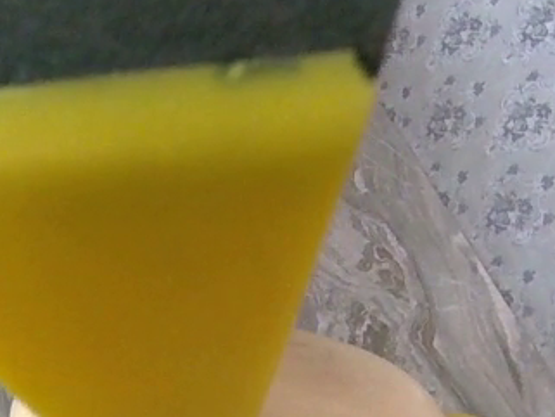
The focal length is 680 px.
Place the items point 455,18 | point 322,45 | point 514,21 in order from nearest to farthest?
point 322,45 < point 514,21 < point 455,18

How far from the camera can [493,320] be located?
586 mm

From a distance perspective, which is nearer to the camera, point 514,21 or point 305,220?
point 305,220

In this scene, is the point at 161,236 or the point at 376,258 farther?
the point at 376,258

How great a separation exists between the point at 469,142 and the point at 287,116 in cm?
61.0

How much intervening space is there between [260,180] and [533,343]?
584 mm

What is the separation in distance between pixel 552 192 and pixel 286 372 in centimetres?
53.8

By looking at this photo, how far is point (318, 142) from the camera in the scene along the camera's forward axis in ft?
0.123

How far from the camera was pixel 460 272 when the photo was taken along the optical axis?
1.986 feet

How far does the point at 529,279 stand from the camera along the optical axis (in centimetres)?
57.4

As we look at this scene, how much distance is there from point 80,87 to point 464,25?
642 millimetres

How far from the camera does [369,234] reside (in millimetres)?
565

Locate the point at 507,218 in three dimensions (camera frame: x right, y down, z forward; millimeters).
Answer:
(194, 9, 591)

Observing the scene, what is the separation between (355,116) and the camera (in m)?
0.037

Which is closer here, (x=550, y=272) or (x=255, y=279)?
(x=255, y=279)

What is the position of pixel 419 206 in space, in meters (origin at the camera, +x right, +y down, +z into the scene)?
(0.129, -0.002, 0.637)

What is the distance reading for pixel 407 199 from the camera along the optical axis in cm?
63.2

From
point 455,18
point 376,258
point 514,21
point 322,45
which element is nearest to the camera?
point 322,45

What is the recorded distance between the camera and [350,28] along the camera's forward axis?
36mm

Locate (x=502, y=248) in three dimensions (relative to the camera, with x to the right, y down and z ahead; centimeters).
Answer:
(19.0, 3.4, 59.2)

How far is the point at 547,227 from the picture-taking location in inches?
22.28

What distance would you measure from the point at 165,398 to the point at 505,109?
0.586 m
